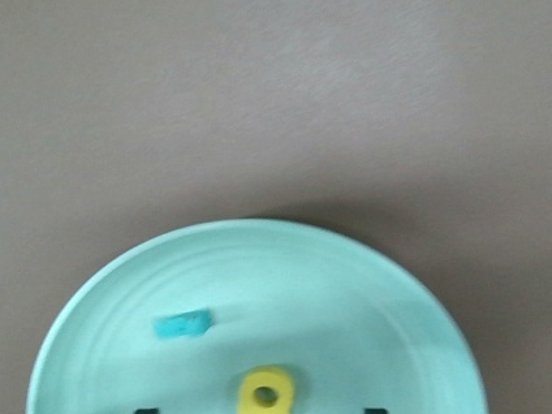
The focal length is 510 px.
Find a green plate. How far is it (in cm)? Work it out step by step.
Location: (302, 298)
Opposite edges: (31, 383), (481, 383)
Span in the image = 481 - 31 = 450 px
True span ~ 18.6 cm
Depth = focal length * true span / span in the image = 510 * 18.6 / 450 = 21.1 cm
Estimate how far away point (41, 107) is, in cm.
21.4
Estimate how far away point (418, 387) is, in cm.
22.1
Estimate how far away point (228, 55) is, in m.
0.208
